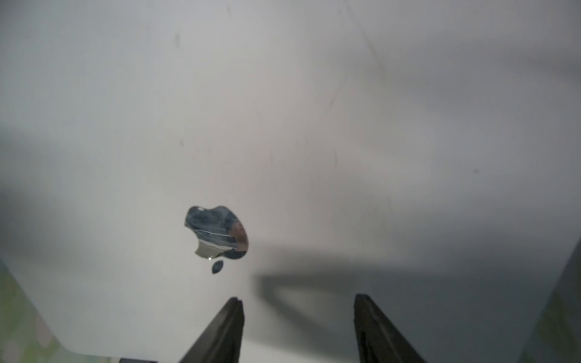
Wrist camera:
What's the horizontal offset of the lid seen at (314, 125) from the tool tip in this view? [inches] right 0.3 inches
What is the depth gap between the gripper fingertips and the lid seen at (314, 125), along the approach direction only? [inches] approximately 0.8 inches
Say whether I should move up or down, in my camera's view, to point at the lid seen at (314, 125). up
